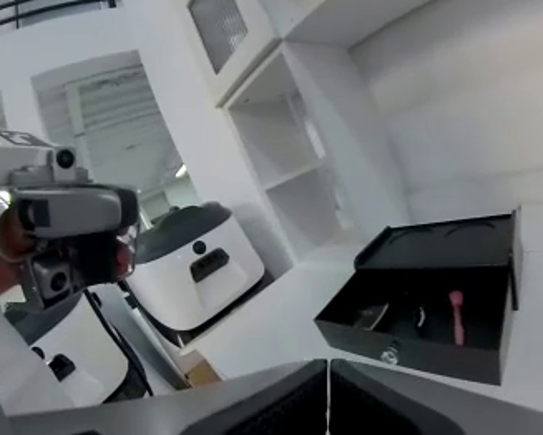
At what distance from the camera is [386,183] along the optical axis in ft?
1.869

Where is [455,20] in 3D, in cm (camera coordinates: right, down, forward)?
(34.7, -42.4, 36.2)

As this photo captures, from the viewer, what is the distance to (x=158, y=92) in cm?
164.7

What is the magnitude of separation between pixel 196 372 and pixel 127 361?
406 millimetres

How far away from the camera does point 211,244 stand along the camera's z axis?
1.004 m

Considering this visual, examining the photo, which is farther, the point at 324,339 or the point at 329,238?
the point at 329,238

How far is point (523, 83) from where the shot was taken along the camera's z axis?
309 millimetres

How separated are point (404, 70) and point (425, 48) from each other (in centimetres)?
7.1

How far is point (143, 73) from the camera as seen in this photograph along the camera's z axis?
7.669ft

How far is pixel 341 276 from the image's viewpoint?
1.743ft

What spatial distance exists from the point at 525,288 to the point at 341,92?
513 millimetres

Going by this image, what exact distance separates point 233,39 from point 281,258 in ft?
3.203

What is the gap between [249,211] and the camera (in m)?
1.319

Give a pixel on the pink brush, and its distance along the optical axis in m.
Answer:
(457, 304), 0.255 m

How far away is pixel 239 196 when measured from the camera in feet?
4.383

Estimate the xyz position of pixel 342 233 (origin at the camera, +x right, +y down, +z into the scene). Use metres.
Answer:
(0.232, 0.050, 0.800)

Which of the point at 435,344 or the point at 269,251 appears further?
the point at 269,251

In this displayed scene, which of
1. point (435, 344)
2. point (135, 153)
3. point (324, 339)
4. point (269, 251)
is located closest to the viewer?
point (435, 344)
